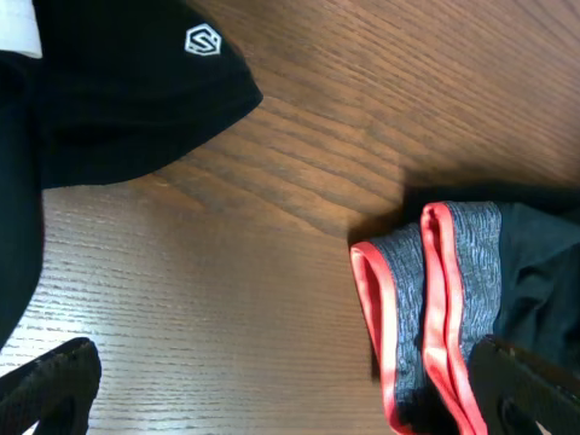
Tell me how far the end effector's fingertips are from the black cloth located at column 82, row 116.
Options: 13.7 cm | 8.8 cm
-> 13.7 cm
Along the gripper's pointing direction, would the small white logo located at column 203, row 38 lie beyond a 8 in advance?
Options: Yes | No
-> No
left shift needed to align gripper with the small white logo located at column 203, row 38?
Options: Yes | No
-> Yes
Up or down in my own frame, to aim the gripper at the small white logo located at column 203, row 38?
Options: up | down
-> up
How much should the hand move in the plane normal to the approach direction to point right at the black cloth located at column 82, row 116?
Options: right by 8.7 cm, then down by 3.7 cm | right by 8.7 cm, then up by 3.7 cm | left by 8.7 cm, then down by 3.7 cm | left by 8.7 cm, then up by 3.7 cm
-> left by 8.7 cm, then up by 3.7 cm
